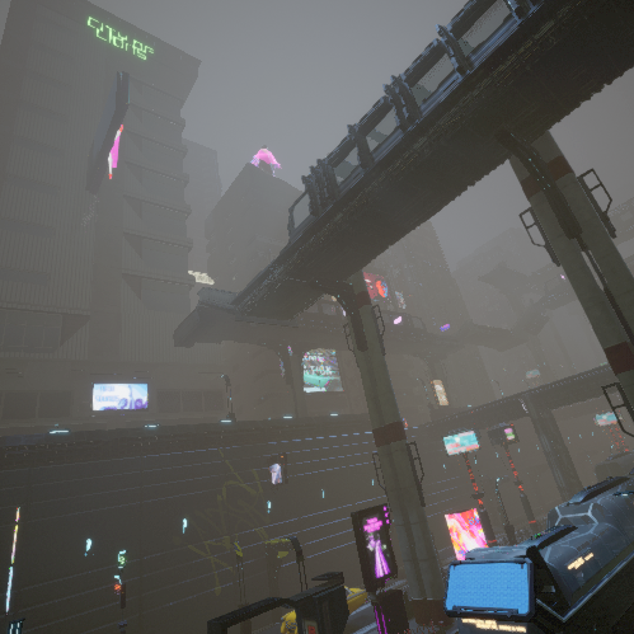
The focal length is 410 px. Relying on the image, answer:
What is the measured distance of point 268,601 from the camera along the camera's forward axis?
670 inches

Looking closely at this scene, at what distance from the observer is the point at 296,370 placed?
43589 millimetres

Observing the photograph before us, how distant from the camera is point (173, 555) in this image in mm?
27431

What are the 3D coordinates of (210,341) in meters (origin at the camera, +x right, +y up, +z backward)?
(-10.66, -2.32, -41.84)

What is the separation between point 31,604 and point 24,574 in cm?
147

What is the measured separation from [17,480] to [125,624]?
10.2 m

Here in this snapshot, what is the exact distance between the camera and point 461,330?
64.7 metres

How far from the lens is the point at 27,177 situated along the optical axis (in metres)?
47.7

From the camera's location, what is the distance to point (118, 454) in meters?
28.5

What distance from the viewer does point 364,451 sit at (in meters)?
40.6

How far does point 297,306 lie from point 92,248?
31.4m

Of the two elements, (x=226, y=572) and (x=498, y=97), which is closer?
(x=498, y=97)

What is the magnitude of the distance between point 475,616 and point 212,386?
43.4 metres

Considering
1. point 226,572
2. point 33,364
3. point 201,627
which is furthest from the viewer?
point 33,364

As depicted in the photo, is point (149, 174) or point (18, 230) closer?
point (18, 230)

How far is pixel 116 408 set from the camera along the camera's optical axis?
43081 mm

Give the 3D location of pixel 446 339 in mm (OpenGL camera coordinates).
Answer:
(19341, -3258, -59530)

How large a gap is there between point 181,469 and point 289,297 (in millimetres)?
14322

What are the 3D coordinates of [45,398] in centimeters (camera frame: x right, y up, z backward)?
(-2554, -755, -4022)

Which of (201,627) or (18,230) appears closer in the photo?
(201,627)

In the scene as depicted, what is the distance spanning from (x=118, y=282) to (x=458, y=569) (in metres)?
47.6

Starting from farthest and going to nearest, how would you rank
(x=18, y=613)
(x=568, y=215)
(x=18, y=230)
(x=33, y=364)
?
1. (x=18, y=230)
2. (x=33, y=364)
3. (x=18, y=613)
4. (x=568, y=215)

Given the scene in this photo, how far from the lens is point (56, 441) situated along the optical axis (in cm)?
2684
